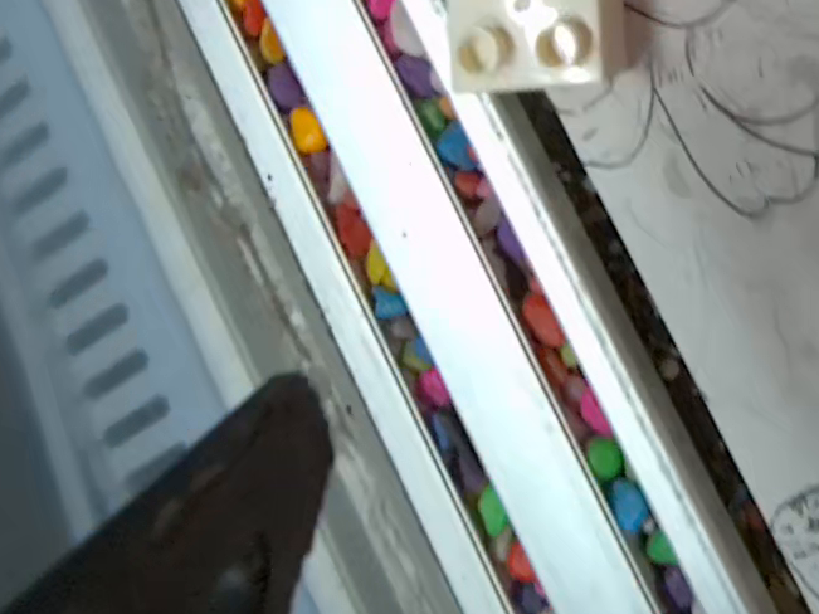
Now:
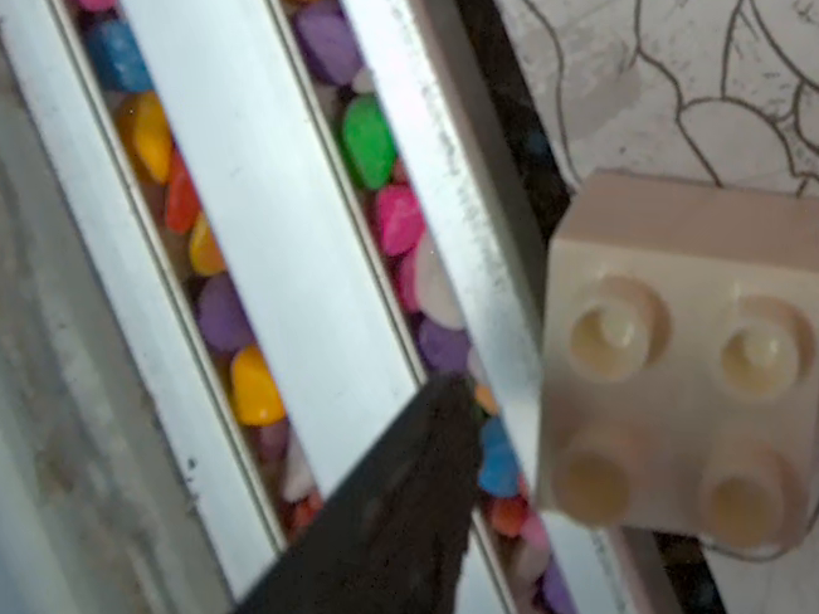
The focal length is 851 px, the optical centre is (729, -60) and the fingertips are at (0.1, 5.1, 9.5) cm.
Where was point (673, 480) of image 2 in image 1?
[519, 48]
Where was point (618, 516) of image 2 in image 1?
[491, 81]
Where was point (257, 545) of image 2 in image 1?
[316, 235]
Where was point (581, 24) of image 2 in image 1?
out of view
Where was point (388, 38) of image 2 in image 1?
out of view
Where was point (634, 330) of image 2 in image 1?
out of view
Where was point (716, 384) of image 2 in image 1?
out of view
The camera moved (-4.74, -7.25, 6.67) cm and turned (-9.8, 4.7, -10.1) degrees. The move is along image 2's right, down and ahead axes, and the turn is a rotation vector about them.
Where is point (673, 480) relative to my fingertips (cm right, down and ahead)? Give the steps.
Same point in image 1: (519, 48)
Lens distortion: small
Corrected for the turn = (519, 48) rotated by (9.8, -4.7, 10.1) degrees = (441, -142)
Shift in y = -142 - 480 = -622 px
Pixels from centre = -142 - (-60) = -82 px
Depth = (focal length * move down - pixels from centre * move ahead) / shift = (851 * (-7.25) - (-82) * 6.67) / (-622) = (-6169.75 - (-546.94)) / (-622) = -5622.81 / (-622) = 9.0 cm
Right of the camera ~ -0.6 cm
Down from the camera ~ 5.4 cm
From the fingertips = (right, down, depth) - fingertips = (-0.6, 5.4, 9.0) - (0.1, 5.1, 9.5) = (-0.7, 0.3, -0.5) cm
Is that point where the fingertips would close? yes
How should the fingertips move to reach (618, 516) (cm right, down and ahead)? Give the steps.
Same point in image 1: (491, 81)
Lens distortion: small
Corrected for the turn = (491, 81) rotated by (9.8, -4.7, 10.1) degrees = (408, -114)
Shift in y = -114 - 516 = -630 px
Pixels from centre = -114 - (-60) = -54 px
Depth = (focal length * move down - pixels from centre * move ahead) / shift = (851 * (-7.25) - (-54) * 6.67) / (-630) = (-6169.75 - (-360.18)) / (-630) = -5809.57 / (-630) = 9.2 cm
Right of the camera ~ -1.2 cm
Down from the camera ~ 5.8 cm
From the fingertips = (right, down, depth) - fingertips = (-1.2, 5.8, 9.2) - (0.1, 5.1, 9.5) = (-1.3, 0.7, -0.3) cm
Is that point where the fingertips would close? yes
